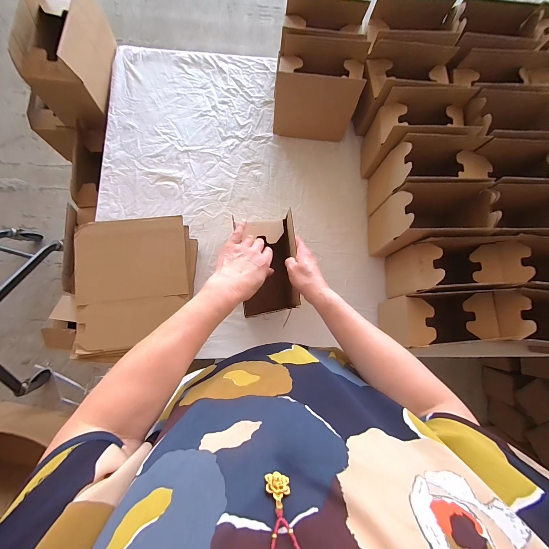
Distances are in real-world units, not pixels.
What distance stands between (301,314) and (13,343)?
1.49 meters

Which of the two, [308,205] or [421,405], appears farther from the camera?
[308,205]

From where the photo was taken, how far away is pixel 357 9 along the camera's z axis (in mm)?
627

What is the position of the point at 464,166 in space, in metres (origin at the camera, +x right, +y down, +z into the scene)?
(0.433, -0.246, 0.608)

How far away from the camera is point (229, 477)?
186 mm

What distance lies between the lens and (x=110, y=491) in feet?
0.69

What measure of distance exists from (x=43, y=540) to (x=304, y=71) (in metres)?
0.81

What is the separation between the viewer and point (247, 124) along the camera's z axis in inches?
28.88

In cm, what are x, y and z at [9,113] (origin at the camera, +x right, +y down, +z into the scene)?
(-139.0, -84.2, 139.6)

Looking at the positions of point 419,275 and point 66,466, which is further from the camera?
point 419,275

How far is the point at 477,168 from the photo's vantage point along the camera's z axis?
2.030 ft

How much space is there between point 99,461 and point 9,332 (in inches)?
61.35

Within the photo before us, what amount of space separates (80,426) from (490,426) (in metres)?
1.61

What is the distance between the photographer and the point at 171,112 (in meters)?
0.72

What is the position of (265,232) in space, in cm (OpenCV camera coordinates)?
(-1.9, -8.6, 54.5)

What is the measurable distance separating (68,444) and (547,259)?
95.1 centimetres

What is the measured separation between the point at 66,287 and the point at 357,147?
0.83 metres

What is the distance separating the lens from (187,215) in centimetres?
67.6

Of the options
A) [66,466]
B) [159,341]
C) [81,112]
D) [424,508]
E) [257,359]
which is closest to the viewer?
[424,508]

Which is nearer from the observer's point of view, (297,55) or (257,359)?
(257,359)

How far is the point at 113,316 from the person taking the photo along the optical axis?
58.6cm

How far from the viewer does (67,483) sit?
0.21 m

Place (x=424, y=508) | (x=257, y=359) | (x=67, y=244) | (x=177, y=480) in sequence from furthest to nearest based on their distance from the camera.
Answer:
1. (x=67, y=244)
2. (x=257, y=359)
3. (x=177, y=480)
4. (x=424, y=508)
